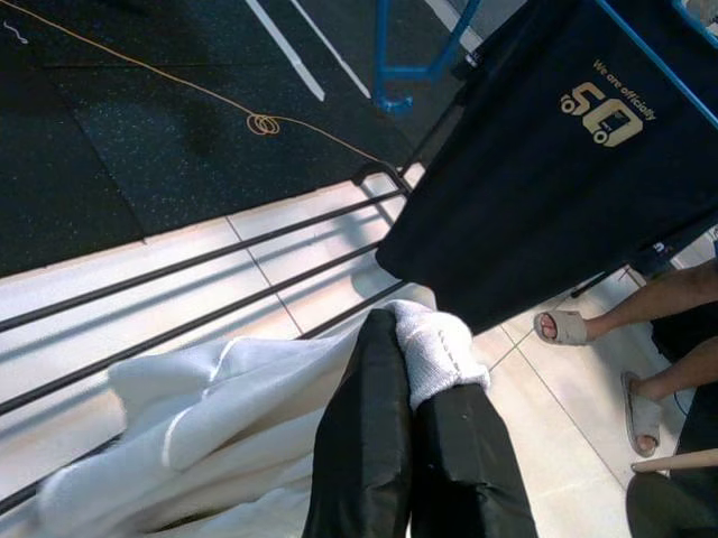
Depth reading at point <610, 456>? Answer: Approx. 1335 mm
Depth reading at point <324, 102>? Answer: Approx. 1380 mm
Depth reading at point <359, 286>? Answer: Approx. 1110 mm
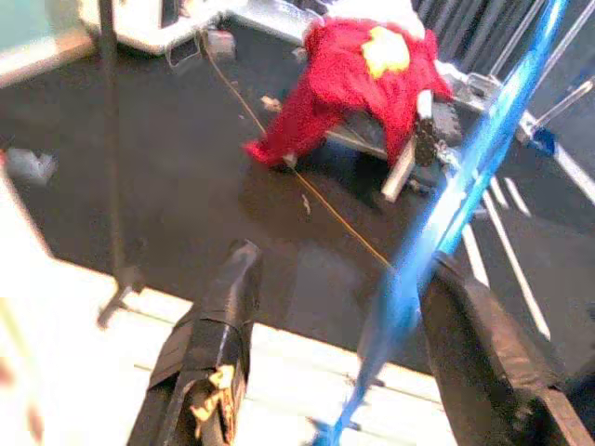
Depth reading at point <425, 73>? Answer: Approx. 1274 mm
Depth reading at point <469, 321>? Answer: Approx. 73 mm
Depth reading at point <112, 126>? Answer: Approx. 601 mm
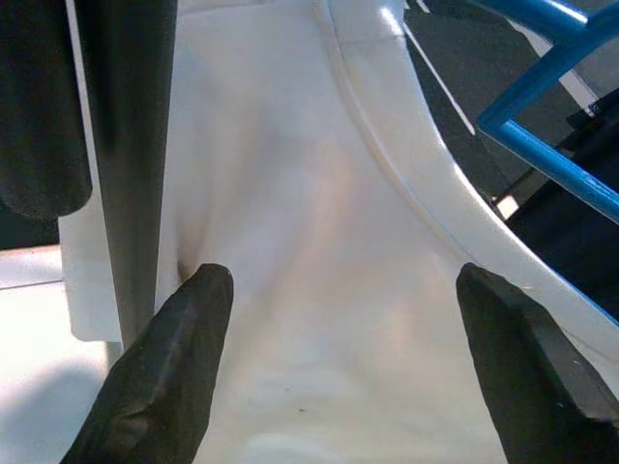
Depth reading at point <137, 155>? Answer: Approx. 90 mm
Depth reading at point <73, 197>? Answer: Approx. 85 mm
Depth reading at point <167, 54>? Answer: Approx. 77 mm
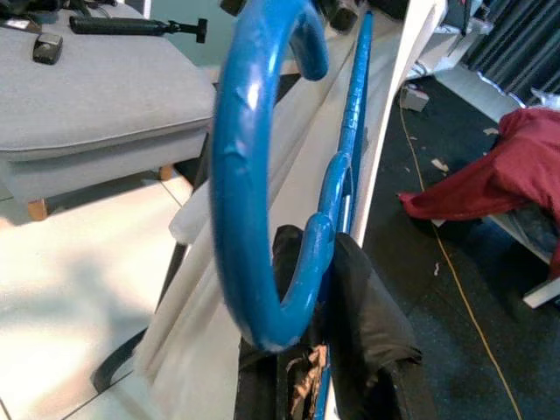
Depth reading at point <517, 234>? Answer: Approx. 1255 mm
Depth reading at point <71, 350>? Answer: Approx. 733 mm
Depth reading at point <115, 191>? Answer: Approx. 1017 mm
